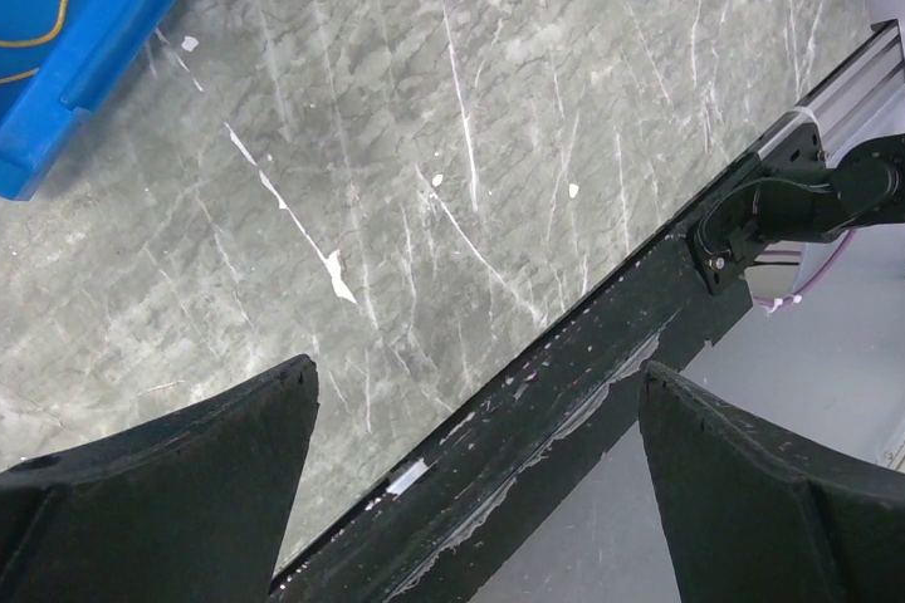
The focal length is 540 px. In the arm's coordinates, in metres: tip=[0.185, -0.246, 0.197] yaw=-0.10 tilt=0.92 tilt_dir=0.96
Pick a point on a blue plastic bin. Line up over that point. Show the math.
Blue plastic bin: pixel (29, 113)
Going straight down, the gripper lands at: (311, 300)
Error right in the image ≈ -0.109 m
Error up in the image ≈ 0.078 m
Image right, in the arm's axes = (cos(yaw), sin(yaw)) = (cos(-0.10), sin(-0.10)) = (0.995, -0.100)
Image up, in the arm's axes = (-sin(yaw), cos(yaw)) = (0.100, 0.995)
Move = error right * image right + error up * image up = -0.109 * (0.995, -0.100) + 0.078 * (0.100, 0.995) = (-0.101, 0.089) m
New position = tip + move = (0.185, -0.246) + (-0.101, 0.089) = (0.084, -0.157) m
Distance to move = sqrt((-0.101)^2 + 0.089^2) = 0.135 m
Lined up already (within 0.02 m)? 0.135 >= 0.02, so no
